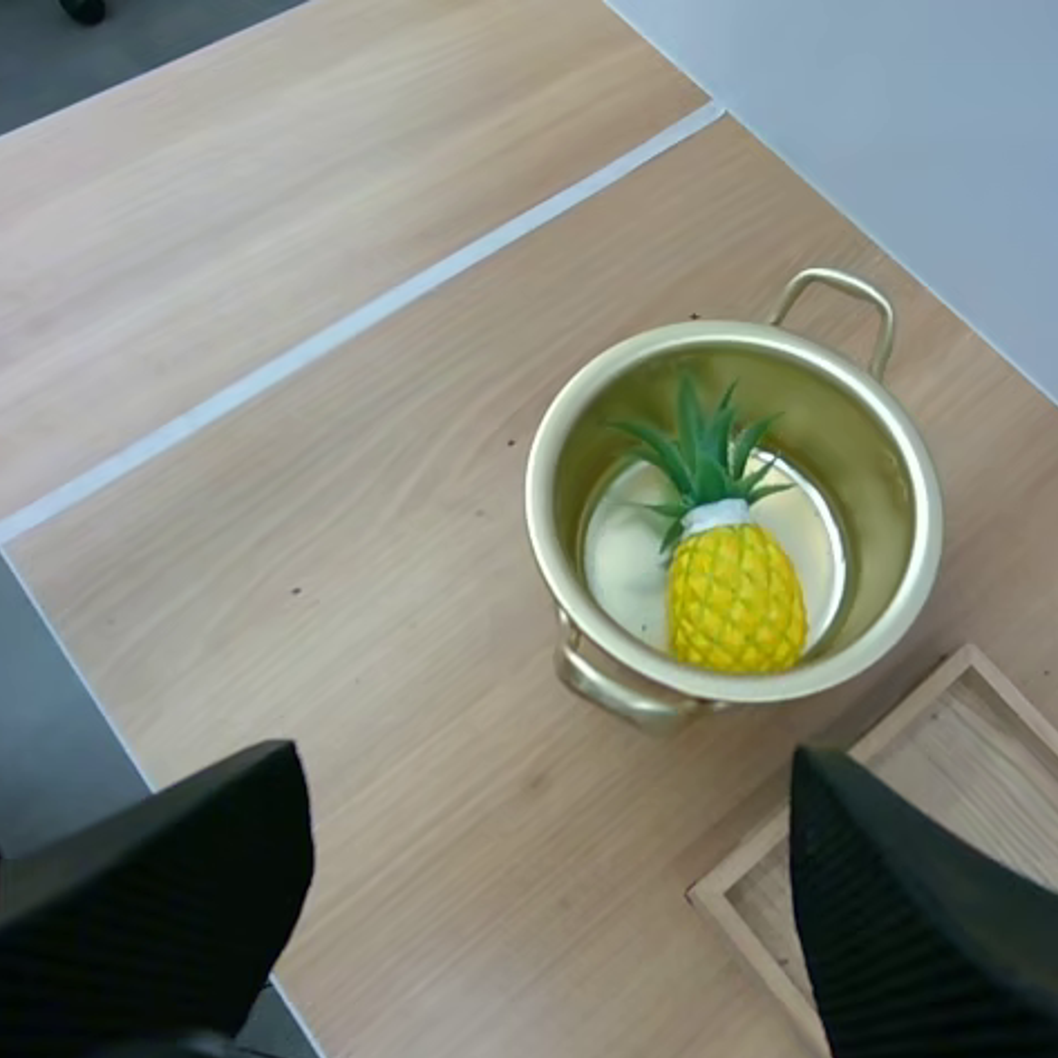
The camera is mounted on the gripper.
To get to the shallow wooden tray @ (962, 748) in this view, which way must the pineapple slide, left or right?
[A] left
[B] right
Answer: [B]
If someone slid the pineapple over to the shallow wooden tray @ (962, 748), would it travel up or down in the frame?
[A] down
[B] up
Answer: [A]
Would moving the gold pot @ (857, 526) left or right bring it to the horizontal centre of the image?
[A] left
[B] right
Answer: [A]
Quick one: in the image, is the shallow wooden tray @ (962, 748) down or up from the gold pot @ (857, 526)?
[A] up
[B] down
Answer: [B]
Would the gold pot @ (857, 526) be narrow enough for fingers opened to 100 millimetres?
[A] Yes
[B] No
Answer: [B]
